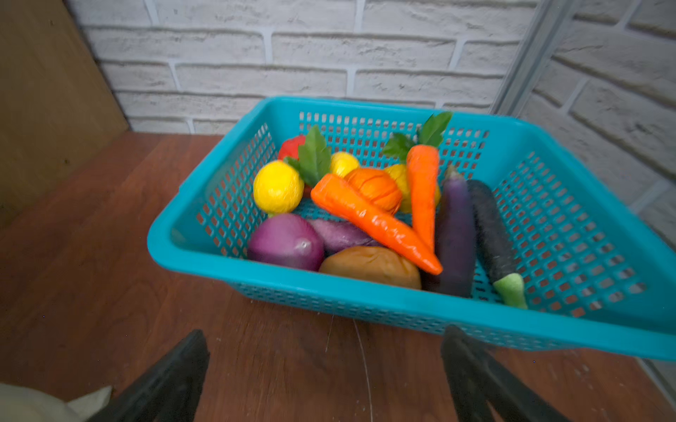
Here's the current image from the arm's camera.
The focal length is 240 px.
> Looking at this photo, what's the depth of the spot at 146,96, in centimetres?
45.1
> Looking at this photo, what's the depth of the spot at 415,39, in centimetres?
38.4
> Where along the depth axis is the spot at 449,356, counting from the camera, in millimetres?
90
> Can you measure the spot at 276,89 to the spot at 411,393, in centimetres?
45.0
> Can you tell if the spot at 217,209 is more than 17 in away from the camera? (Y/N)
N
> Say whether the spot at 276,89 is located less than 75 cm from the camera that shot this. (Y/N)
Y
